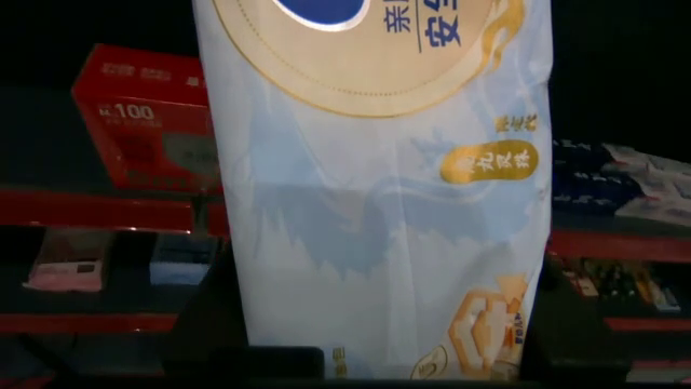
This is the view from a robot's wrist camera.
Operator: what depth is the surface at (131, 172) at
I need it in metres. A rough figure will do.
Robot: 0.33 metres
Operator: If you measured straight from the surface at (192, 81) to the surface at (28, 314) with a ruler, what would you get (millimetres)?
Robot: 635 millimetres
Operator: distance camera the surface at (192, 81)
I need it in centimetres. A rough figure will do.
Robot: 29 centimetres
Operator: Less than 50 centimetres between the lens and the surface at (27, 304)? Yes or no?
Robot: No
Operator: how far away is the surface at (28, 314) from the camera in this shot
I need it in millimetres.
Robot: 640 millimetres
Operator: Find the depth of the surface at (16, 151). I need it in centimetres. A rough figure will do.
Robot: 35 centimetres
